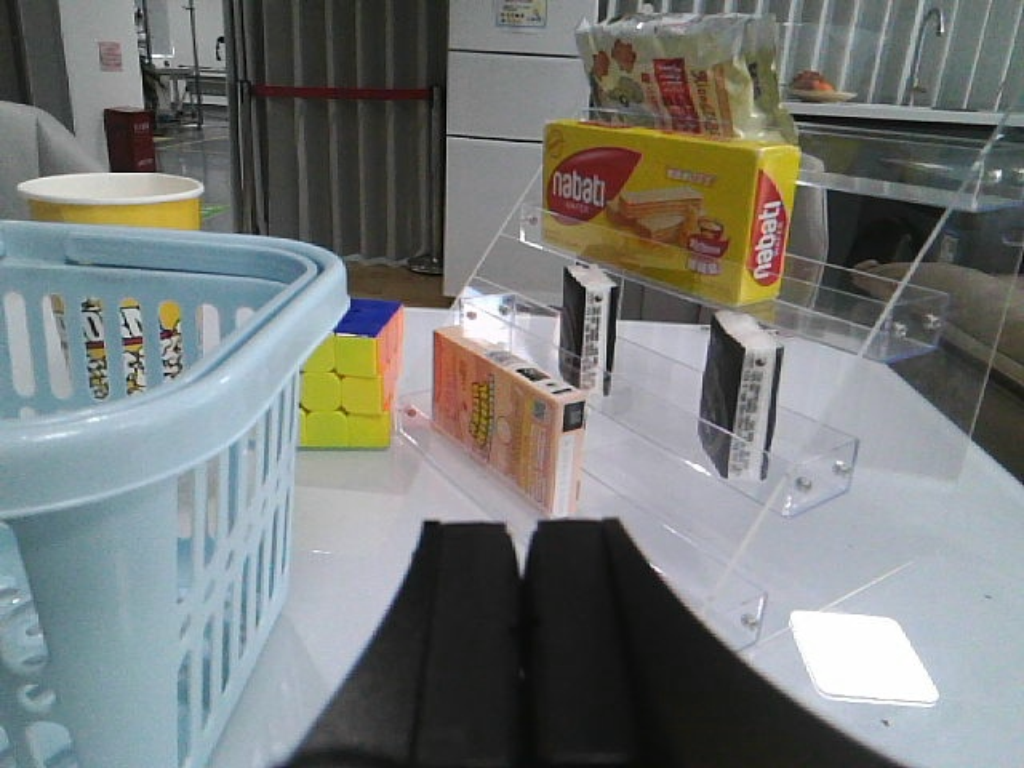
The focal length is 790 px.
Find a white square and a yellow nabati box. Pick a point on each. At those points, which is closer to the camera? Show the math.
White square: pixel (864, 656), depth ≈ 40.4 cm
Yellow nabati box: pixel (672, 199), depth ≈ 48.7 cm
Compare the depths: 40.4 < 48.7
Closer: white square
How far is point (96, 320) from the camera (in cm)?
39.1
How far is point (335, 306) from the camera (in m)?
0.330
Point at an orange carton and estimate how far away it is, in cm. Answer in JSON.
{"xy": [509, 416], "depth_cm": 51.5}
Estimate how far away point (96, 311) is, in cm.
39.1
